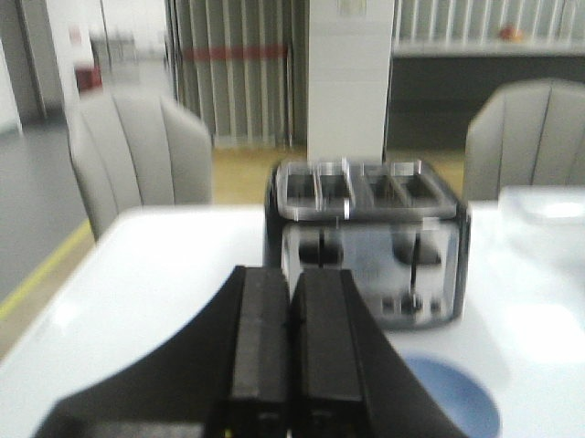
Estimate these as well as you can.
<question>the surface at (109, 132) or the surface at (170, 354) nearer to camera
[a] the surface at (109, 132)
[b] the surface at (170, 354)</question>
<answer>b</answer>
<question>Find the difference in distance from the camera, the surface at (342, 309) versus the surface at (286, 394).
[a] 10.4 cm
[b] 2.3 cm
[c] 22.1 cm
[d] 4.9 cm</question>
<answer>b</answer>
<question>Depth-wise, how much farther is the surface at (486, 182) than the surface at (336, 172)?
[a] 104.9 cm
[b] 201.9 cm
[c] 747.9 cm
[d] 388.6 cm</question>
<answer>a</answer>
